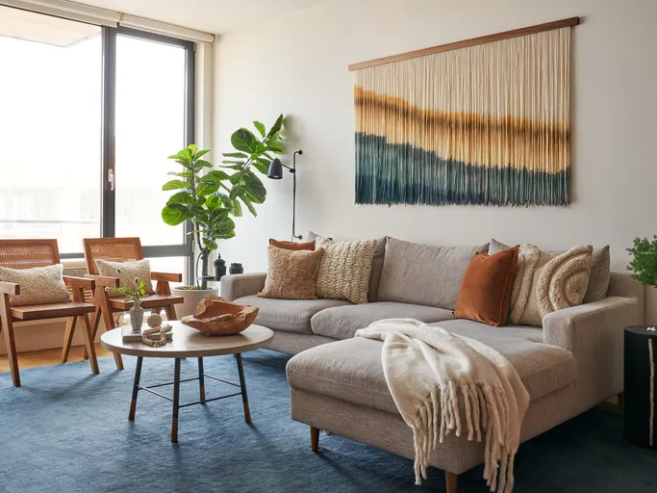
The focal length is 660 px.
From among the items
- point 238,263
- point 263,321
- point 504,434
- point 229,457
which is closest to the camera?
point 504,434

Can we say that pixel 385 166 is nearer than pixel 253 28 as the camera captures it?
Yes

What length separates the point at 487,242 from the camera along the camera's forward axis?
4.20 metres

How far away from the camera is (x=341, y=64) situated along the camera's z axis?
5.07 metres

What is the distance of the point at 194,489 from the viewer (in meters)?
2.42

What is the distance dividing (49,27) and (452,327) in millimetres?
4128

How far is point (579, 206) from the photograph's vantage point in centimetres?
378

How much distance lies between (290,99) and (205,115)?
117 cm

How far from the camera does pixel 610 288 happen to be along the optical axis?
138 inches

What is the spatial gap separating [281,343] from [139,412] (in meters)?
1.08

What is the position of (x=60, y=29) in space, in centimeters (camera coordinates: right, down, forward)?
(-220, -178, 540)

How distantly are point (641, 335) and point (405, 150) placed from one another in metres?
2.19

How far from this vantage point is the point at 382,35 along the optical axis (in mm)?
4782

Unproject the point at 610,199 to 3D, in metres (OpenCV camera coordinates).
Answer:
(1.54, -0.26, 3.65)

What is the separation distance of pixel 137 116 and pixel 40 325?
6.77 feet

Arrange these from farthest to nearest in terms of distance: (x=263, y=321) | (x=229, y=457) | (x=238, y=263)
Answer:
(x=238, y=263), (x=263, y=321), (x=229, y=457)

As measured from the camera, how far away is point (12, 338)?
397cm

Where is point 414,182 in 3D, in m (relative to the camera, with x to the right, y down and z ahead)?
(0.59, -0.44, 4.56)

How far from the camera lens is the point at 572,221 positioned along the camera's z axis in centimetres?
380

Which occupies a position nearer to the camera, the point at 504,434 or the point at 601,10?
the point at 504,434

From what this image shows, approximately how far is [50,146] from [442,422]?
4.39 metres

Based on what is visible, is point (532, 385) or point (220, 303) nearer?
point (532, 385)

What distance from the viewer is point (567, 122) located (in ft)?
12.4
